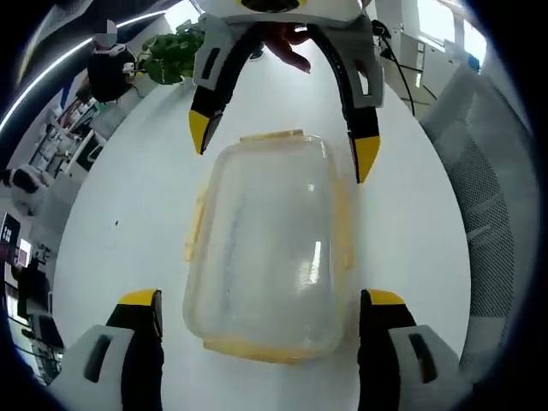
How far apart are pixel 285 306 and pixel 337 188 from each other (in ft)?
0.471

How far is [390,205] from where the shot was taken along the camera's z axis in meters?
0.179

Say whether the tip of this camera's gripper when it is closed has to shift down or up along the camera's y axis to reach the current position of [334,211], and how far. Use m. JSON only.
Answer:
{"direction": "up", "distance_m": 0.047}

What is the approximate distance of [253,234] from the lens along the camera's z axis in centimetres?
20.4

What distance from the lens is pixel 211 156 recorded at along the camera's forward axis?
29.1 cm

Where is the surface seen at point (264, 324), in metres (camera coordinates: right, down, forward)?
(-0.006, 0.116, 0.155)

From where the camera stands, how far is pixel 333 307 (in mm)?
148

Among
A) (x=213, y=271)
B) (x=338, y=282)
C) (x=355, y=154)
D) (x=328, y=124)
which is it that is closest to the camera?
(x=355, y=154)

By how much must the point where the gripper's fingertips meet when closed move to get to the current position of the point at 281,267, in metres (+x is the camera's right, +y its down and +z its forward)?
(0.014, 0.011, 0.055)

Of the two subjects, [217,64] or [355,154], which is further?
[355,154]

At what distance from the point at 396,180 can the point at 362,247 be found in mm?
103

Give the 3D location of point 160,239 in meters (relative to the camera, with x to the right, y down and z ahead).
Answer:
(-0.167, 0.048, 0.238)

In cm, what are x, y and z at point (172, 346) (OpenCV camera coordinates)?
(-12.6, 17.9, 15.6)

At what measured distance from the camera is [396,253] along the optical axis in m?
0.154

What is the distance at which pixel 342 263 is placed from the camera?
166 millimetres

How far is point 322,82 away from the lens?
33.9 centimetres

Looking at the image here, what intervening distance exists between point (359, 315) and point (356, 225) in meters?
0.095

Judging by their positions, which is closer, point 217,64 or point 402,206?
point 217,64

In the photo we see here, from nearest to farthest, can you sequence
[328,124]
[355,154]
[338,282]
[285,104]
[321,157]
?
[355,154]
[338,282]
[321,157]
[328,124]
[285,104]

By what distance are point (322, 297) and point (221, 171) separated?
21.8 centimetres

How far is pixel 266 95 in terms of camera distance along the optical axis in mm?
354

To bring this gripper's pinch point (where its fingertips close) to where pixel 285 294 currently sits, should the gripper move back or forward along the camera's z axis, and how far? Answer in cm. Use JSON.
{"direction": "forward", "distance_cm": 4.1}

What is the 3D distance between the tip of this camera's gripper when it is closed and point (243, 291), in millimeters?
69

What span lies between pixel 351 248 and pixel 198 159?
0.912 feet

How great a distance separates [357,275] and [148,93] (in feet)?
4.647

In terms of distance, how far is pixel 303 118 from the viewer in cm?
28.3
